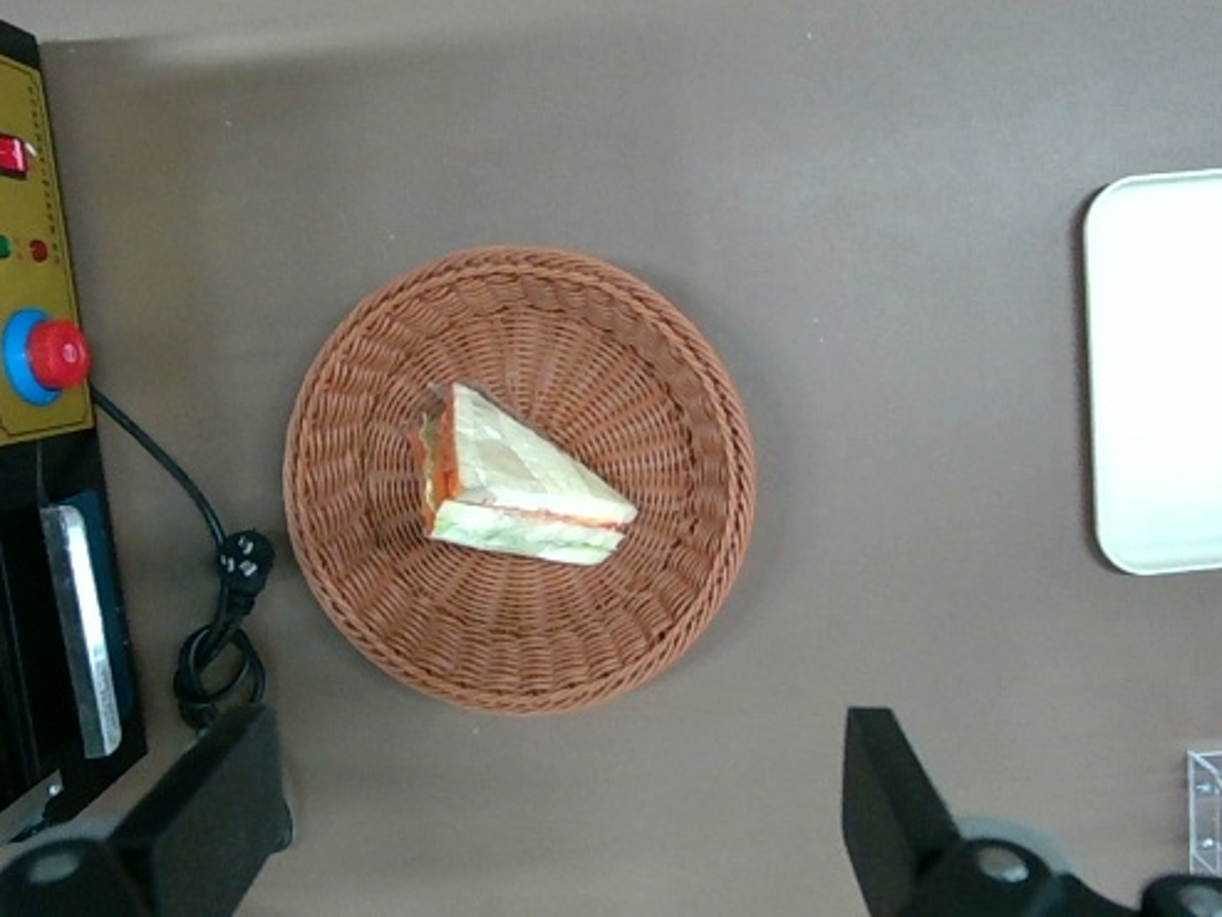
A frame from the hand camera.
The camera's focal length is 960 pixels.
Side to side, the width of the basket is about 0.29 m.
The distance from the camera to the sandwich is 0.55 m.
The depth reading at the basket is 0.62 m.
